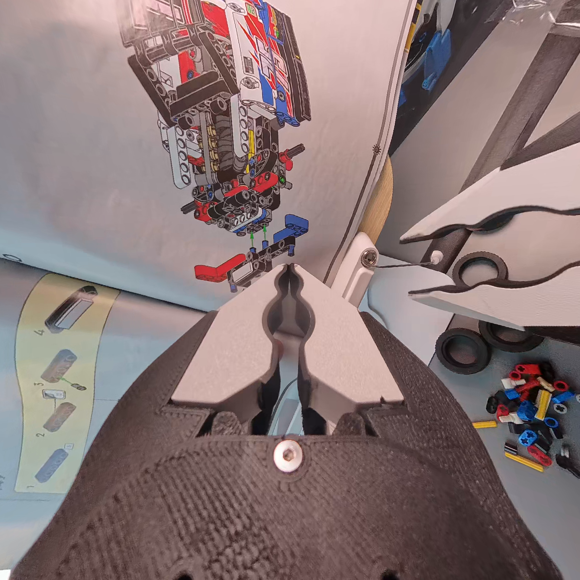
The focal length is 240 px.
| lens-to-point (485, 40) distance | 26.8 cm |
| depth to point (428, 208) | 28.7 cm |
| point (384, 91) depth beyond point (131, 12) | 5.2 cm |
| Euclidean point (125, 205)–point (428, 208) | 30.3 cm |
| point (505, 411) z-depth | 21.5 cm |
| point (169, 140) z distance from camera | 11.1 cm |
